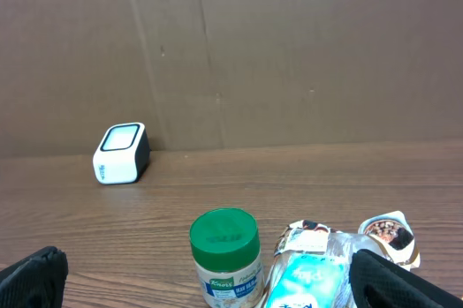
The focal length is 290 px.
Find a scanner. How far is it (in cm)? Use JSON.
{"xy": [121, 153], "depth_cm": 55.8}
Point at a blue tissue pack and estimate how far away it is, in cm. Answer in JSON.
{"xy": [305, 287], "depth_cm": 22.0}
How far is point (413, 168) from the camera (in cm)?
46.2
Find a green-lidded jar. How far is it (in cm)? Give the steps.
Pixel: (225, 259)
Edge pixels: (195, 265), (260, 257)
Size in the image = sqrt((260 - 195)^2 + (265 - 257)^2) = 65 px
Actual size: about 5.9 cm
Distance = focal length * actual size / size in the image = 290 * 5.9 / 65 = 26.3 cm
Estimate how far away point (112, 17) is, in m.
0.597
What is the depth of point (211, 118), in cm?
64.3
